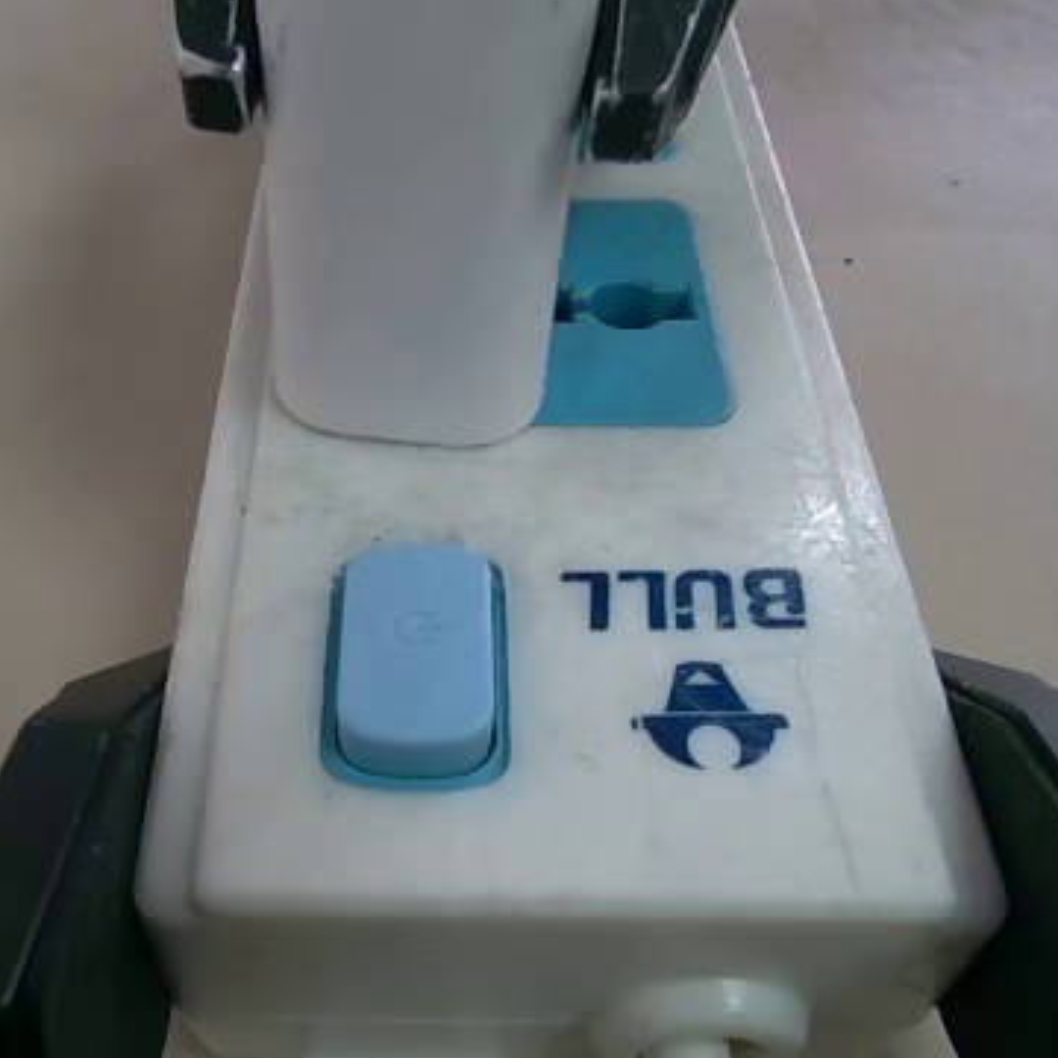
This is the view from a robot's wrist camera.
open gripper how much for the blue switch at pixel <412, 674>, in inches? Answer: Roughly 0.5 inches.
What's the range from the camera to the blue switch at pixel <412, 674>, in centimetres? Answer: Its depth is about 8.4 centimetres.
